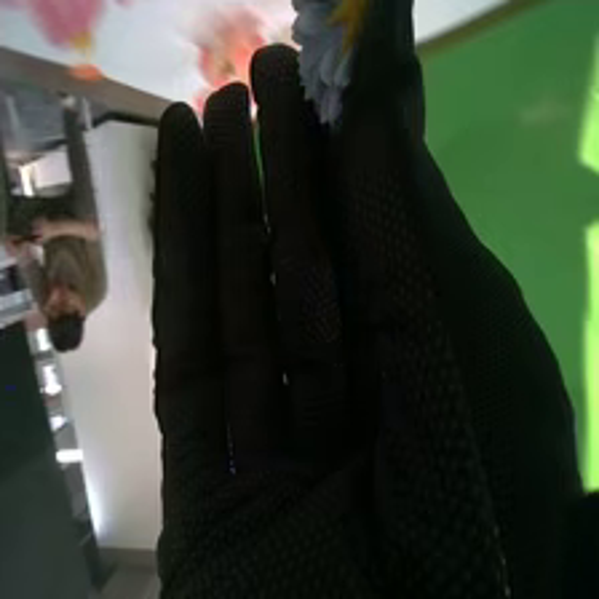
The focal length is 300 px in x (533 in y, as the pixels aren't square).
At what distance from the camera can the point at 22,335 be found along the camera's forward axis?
64.4 centimetres

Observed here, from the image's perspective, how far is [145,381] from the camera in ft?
9.296

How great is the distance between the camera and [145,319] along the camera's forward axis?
2.787m

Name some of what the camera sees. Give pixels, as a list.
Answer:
- bright wall (135, 335)
